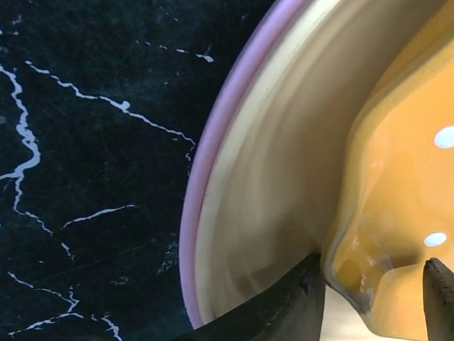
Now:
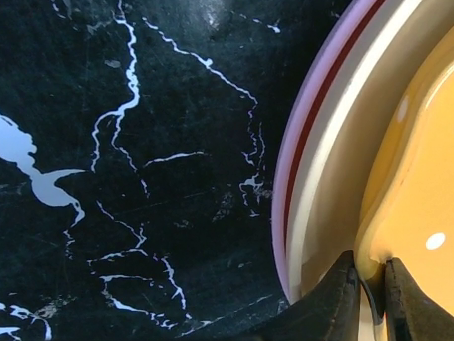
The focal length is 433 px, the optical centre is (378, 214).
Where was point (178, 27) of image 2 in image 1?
[76, 68]
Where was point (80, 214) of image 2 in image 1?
out of view
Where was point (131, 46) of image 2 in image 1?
[17, 97]
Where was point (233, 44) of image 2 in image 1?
[155, 81]
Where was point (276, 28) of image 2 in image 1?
[208, 57]
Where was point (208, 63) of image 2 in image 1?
[124, 106]
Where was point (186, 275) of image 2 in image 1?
[135, 329]
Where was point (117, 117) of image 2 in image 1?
[15, 180]
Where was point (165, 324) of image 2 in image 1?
out of view
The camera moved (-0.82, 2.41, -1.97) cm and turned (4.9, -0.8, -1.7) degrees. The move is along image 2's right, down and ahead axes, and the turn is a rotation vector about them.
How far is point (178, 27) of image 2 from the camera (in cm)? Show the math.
Match in image 1: (76, 68)
Lens distortion: too large to triangulate
Depth ≈ 11.1 cm
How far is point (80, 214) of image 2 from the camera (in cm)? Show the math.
Match in image 1: out of view, so can't triangulate
Depth ≈ 12.3 cm
